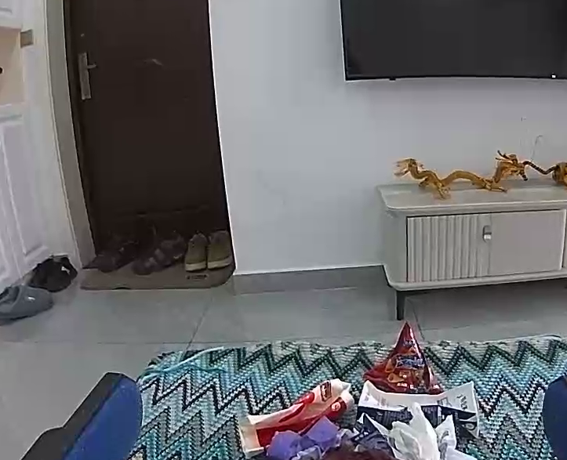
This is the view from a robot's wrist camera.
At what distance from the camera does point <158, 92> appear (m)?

2.38 m.

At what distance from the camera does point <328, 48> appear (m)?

1.63 m.

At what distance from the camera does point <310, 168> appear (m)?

1.78 m.

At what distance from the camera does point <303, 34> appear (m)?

1.63 m.

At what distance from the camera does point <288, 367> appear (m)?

0.60 m.

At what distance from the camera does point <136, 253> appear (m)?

2.42 m.

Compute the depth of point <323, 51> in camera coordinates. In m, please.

1.64 m.

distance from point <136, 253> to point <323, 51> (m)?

1.41 m.

